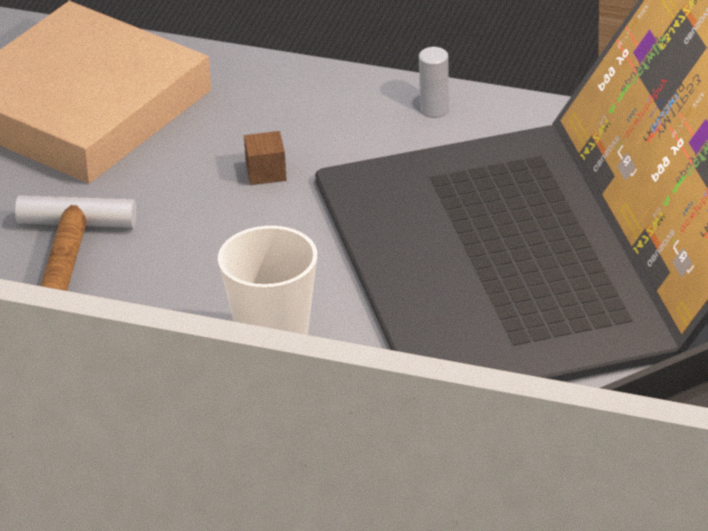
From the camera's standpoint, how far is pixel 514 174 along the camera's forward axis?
3031mm

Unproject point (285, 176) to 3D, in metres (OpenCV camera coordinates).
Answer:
(-0.065, -0.085, 3.054)

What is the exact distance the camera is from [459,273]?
2916 mm

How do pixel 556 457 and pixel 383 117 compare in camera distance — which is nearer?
pixel 556 457

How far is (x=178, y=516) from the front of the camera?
2.22 meters

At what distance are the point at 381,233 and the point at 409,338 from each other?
0.515 feet

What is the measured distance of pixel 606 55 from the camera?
305.2cm

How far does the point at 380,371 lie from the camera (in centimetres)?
207.5

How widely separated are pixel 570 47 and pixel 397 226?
6.468ft

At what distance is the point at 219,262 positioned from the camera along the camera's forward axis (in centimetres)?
280.7

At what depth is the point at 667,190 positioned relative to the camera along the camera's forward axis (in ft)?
9.53

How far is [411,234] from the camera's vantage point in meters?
2.96

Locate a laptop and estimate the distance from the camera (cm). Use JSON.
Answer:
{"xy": [550, 220], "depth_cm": 297.2}

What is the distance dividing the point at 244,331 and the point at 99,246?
895 mm

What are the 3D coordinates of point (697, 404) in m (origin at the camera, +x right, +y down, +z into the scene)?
(0.297, 0.120, 2.773)

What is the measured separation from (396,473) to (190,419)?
0.476 feet

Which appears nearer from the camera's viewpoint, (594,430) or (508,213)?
(594,430)

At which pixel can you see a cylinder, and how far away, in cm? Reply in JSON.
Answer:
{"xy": [434, 81], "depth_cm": 310.5}
